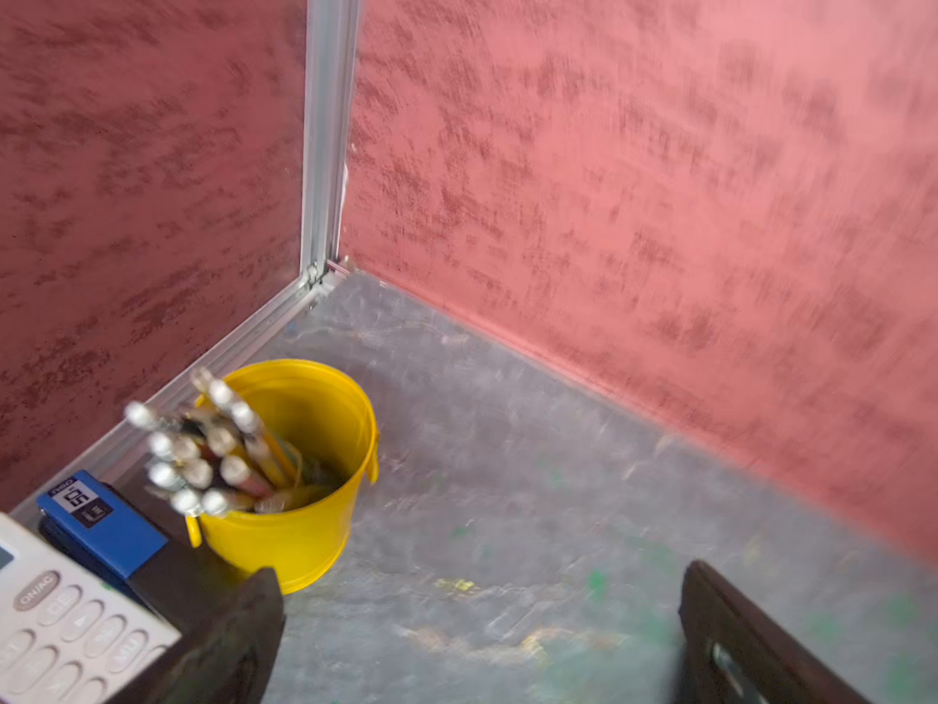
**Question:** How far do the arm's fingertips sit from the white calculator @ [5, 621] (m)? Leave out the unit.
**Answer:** 0.266

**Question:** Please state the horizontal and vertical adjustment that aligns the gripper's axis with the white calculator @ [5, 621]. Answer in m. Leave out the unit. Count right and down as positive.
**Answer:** [-0.234, 0.110]

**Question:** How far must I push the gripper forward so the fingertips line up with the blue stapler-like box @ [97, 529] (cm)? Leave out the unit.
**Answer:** 9.6

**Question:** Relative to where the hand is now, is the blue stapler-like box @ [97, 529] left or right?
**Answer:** left

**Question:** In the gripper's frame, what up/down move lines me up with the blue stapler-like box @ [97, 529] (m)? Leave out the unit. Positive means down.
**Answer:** 0.093

